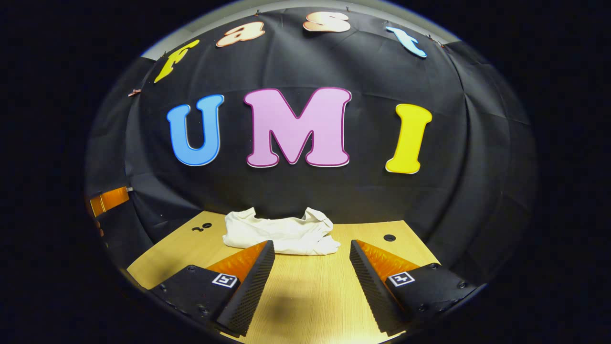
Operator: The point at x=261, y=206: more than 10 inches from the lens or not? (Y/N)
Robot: Y.
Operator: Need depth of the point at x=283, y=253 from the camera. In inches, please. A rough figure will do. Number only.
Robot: 19
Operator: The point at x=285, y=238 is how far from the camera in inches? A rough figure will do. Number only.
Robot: 22
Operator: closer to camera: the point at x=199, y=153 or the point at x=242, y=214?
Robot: point at x=199, y=153
